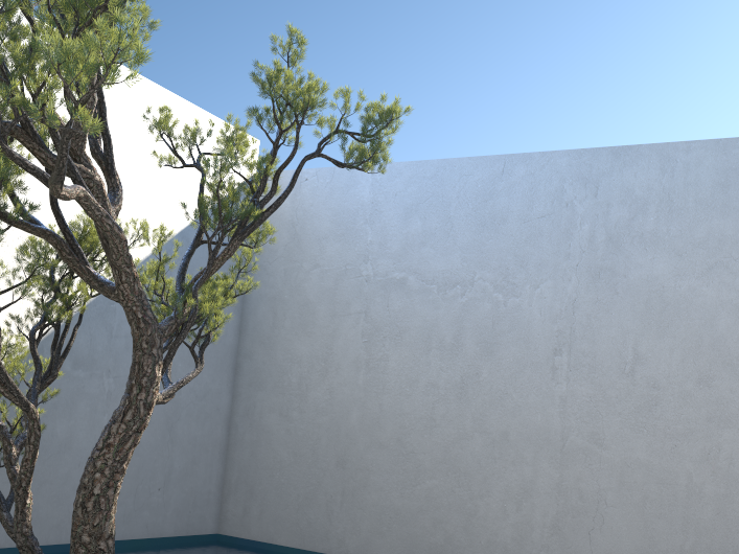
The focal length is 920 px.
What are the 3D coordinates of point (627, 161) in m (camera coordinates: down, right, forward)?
(-0.69, 1.55, 5.79)

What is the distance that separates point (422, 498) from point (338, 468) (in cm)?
68

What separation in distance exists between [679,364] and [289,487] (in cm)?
278

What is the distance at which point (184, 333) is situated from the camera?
370cm

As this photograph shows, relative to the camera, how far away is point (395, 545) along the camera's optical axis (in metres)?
6.00

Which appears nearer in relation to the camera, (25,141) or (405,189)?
(25,141)

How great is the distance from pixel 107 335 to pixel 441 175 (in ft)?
8.06

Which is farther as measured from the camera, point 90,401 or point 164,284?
point 90,401

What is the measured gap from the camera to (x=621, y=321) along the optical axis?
18.4 ft

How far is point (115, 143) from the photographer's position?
5864mm

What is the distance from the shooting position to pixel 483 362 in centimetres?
597

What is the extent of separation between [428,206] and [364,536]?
2.28m

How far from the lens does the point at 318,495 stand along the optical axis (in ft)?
20.9

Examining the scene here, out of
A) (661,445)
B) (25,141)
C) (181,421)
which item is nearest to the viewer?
(25,141)

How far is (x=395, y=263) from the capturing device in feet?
21.1

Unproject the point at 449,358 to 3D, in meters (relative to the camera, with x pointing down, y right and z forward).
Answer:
(0.53, 0.53, 6.09)

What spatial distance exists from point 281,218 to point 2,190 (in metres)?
3.69

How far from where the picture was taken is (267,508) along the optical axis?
654 centimetres

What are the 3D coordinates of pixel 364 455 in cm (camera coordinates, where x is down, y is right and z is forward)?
(122, -3, 625)

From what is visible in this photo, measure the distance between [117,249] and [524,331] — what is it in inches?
122

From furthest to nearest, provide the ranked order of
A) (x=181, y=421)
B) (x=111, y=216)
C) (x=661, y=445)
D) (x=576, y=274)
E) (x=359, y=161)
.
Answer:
(x=181, y=421)
(x=576, y=274)
(x=661, y=445)
(x=359, y=161)
(x=111, y=216)

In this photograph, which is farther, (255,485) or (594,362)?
(255,485)

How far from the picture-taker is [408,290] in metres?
6.33
